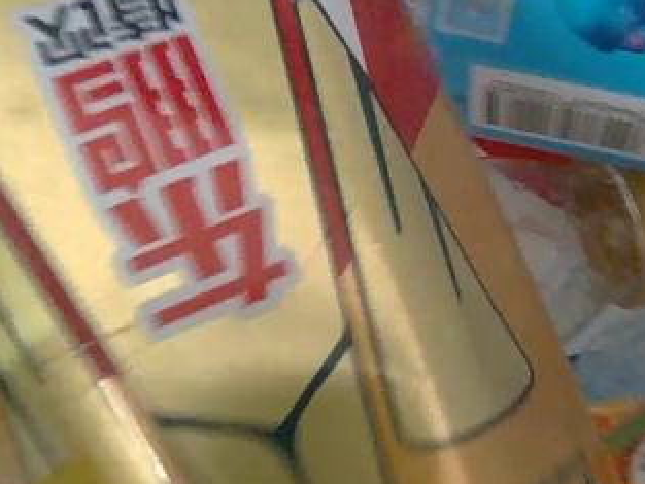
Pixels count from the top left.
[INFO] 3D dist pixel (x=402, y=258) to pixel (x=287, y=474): 23 millimeters.
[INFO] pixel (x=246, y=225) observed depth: 75 millimeters.
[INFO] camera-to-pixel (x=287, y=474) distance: 74 millimeters.
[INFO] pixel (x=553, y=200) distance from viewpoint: 200 millimeters.
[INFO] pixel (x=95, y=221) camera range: 74 millimeters.
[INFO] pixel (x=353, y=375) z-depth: 75 millimeters.
